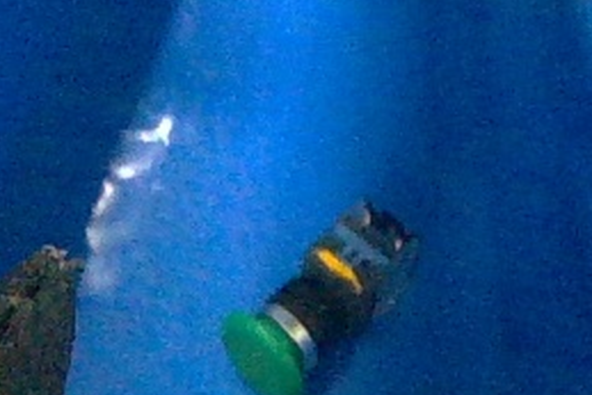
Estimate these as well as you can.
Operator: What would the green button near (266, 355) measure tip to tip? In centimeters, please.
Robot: 3.8 cm.
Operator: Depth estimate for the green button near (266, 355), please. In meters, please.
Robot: 0.316 m.
